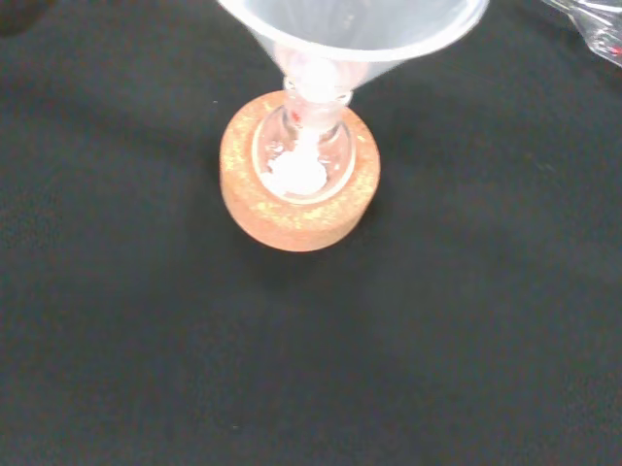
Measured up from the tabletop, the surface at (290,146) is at 4.8 centimetres.
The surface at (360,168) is 3.0 centimetres above the tabletop.
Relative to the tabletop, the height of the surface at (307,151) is 4.7 centimetres.
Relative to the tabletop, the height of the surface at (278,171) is 3.5 centimetres.
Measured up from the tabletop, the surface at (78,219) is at 0.0 centimetres.
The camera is 28.7 centimetres above the tabletop.
